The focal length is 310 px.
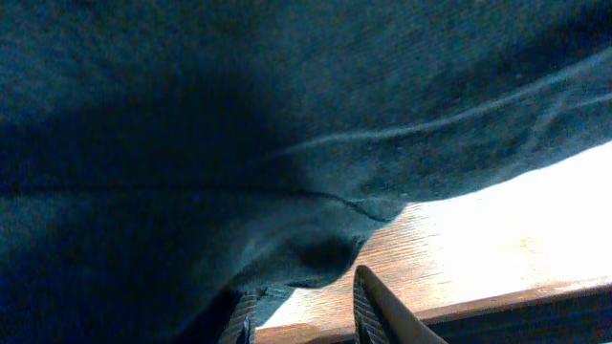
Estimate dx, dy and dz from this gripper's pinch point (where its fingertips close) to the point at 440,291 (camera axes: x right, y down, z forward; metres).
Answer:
(0.053, 0.013, 0.025)

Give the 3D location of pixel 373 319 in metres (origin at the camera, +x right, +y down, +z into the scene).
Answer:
(0.015, 0.033, 0.069)

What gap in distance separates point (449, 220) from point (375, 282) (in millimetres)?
26

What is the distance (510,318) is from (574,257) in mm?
54

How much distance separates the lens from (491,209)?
0.08 meters

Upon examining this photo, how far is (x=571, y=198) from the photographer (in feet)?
0.27

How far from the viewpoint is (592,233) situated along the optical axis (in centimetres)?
9.6

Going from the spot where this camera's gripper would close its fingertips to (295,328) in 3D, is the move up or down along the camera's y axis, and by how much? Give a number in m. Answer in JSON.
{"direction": "down", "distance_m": 0.036}

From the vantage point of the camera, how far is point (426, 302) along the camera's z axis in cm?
12.7

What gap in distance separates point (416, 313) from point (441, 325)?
0.96 inches

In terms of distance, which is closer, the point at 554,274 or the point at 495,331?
the point at 554,274

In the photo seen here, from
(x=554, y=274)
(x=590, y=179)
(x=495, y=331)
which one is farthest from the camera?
(x=495, y=331)

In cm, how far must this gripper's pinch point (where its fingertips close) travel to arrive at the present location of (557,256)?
8.8

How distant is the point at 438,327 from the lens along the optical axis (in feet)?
0.49

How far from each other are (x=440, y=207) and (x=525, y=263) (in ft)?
0.18

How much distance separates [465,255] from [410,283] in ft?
0.07

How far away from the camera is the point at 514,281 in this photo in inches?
4.68

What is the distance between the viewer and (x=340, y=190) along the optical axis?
0.07 metres

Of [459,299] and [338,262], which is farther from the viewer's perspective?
[459,299]

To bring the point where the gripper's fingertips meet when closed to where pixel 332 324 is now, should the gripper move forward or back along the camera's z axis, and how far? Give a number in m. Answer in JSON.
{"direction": "forward", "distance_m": 0.042}

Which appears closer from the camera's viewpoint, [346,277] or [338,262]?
[338,262]

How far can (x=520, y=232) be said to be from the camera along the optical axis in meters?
0.09

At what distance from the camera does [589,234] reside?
0.10 m

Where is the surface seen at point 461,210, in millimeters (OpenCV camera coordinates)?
(40, 10, 80)

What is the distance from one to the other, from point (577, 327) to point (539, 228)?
0.289 ft

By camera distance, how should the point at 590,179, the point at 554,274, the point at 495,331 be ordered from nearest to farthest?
the point at 590,179, the point at 554,274, the point at 495,331

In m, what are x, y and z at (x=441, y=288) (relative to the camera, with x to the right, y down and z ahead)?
(0.051, 0.044, 0.117)
